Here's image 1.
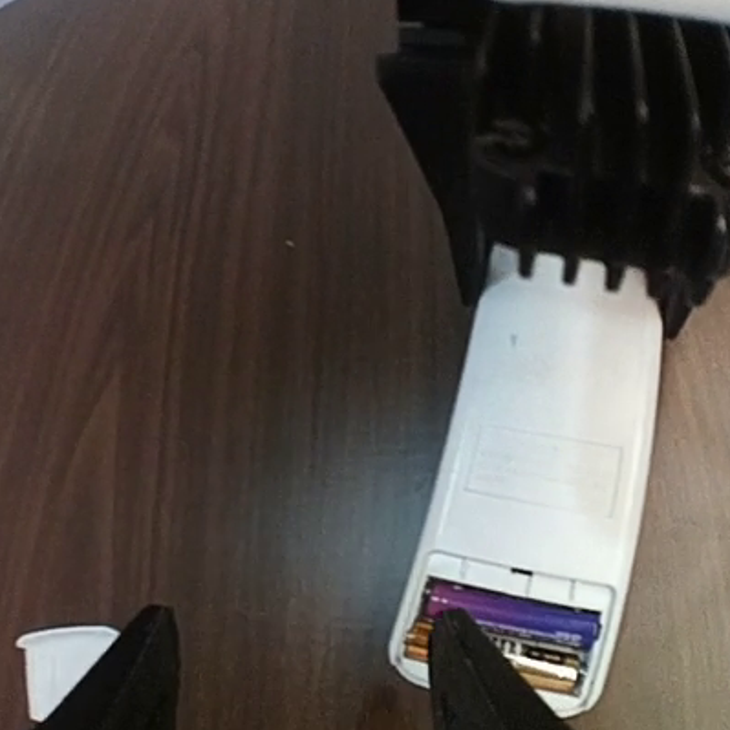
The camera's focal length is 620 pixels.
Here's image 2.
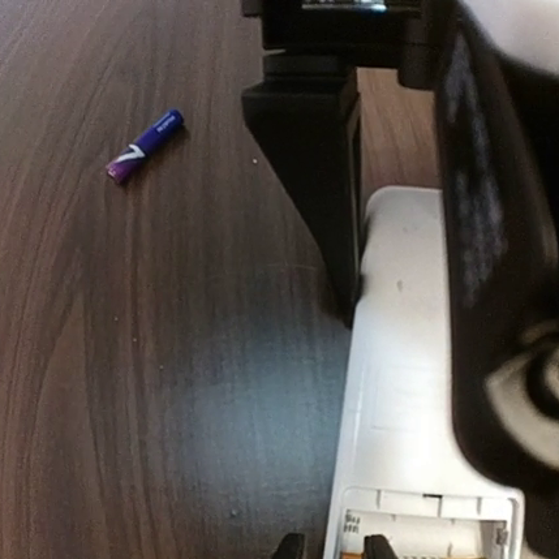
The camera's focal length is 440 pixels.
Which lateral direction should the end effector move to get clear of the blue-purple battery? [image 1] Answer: Left.
